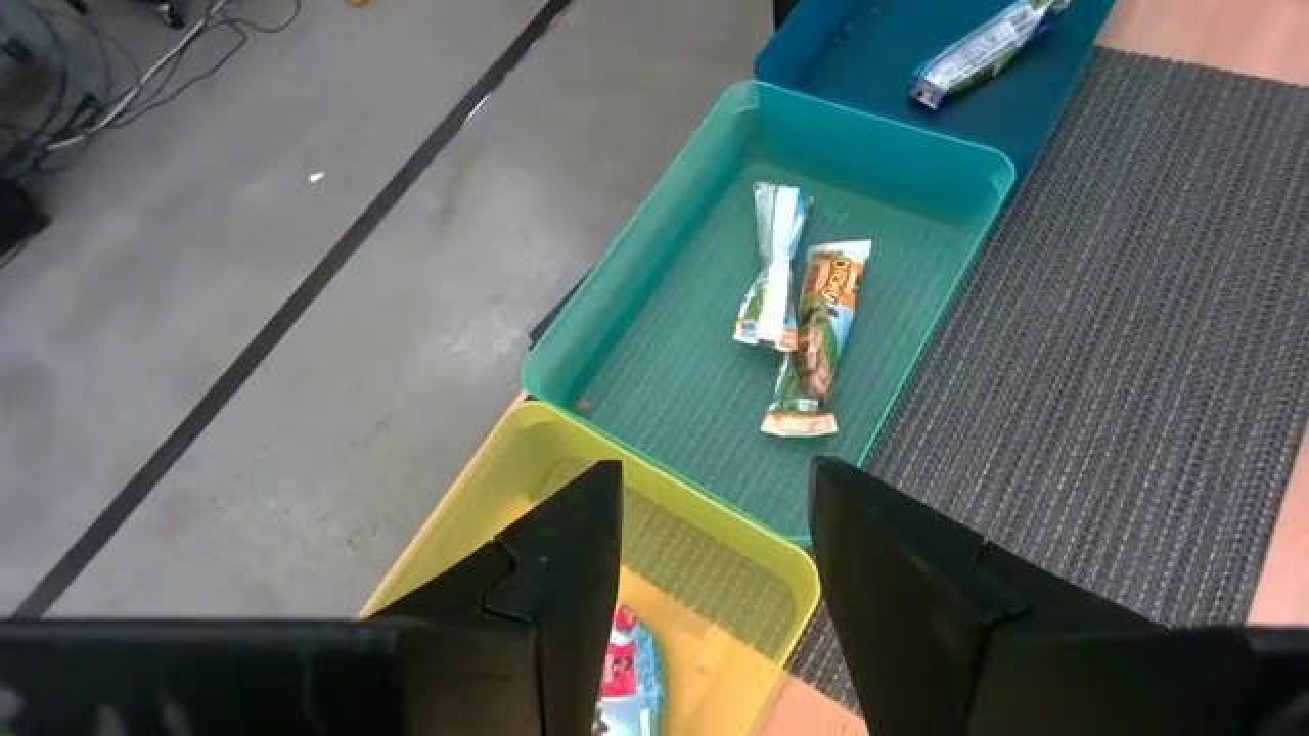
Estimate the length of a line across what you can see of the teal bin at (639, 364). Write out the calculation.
Actual span ~ 19.2 cm
Edges: (645, 205), (917, 359)
Span in the image = sqrt((917 - 645)**2 + (359 - 205)**2) = 313 px
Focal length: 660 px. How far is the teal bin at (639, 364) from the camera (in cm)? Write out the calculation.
Depth = focal length * actual span / span in the image = 660 * 19.2 / 313 = 40.5 cm
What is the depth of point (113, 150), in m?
2.093
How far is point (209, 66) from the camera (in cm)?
220.6
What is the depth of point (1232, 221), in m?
0.400
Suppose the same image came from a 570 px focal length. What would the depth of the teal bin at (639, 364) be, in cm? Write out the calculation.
Depth = focal length * actual span / span in the image = 570 * 19.2 / 313 = 35.0 cm
